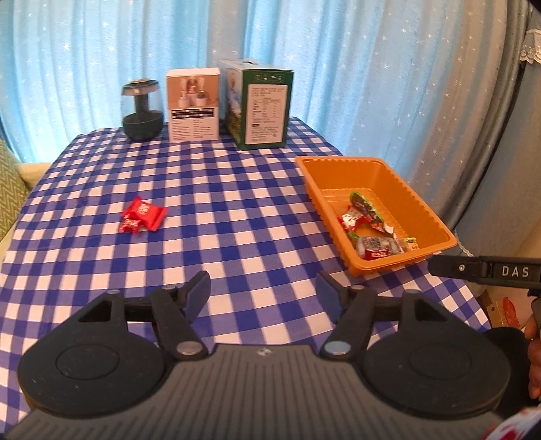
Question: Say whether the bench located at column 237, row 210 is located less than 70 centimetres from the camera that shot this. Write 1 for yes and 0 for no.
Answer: 1

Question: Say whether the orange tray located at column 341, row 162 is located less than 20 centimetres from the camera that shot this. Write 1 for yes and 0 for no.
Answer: 0

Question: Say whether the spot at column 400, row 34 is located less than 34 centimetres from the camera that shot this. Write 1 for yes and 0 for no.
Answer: 0

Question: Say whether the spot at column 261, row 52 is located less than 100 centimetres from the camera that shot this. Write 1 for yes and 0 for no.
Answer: 1

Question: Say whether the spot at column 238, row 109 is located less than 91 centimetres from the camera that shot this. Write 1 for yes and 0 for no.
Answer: 1

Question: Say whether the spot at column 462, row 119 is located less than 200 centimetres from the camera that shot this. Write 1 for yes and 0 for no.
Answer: 1

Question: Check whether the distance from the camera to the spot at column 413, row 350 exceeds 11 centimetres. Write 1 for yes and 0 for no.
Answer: 0

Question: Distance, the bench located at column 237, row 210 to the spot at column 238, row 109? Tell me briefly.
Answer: Looks like 26.3 centimetres.

